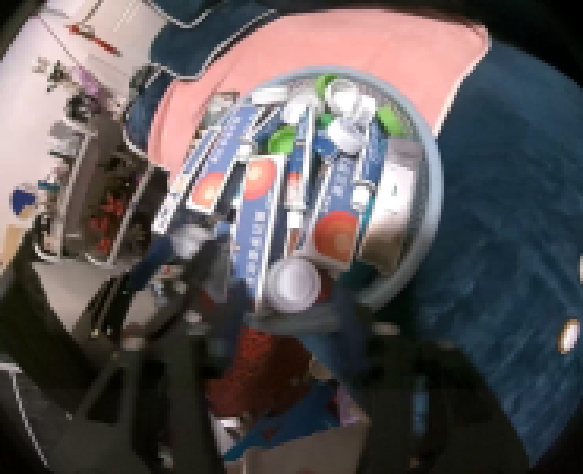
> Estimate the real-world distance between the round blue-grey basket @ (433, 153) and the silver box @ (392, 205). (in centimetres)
5
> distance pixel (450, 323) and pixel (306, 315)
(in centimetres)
14
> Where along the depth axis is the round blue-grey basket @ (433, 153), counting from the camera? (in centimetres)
12
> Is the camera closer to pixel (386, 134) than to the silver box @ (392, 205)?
No
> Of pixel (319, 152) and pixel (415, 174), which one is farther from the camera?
pixel (319, 152)
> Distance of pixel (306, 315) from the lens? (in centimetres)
15
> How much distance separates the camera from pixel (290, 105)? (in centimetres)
19
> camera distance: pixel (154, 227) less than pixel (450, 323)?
No
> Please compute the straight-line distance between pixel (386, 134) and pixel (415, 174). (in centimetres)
4
